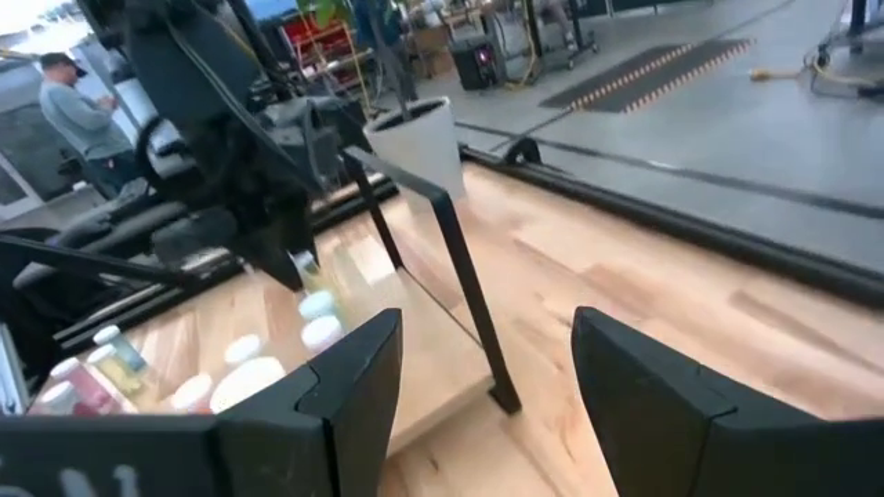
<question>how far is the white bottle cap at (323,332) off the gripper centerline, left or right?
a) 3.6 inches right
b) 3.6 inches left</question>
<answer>b) 3.6 inches left</answer>
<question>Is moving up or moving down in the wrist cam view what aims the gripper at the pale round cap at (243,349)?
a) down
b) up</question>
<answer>a) down</answer>
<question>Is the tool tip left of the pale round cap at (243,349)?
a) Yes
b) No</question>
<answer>b) No</answer>
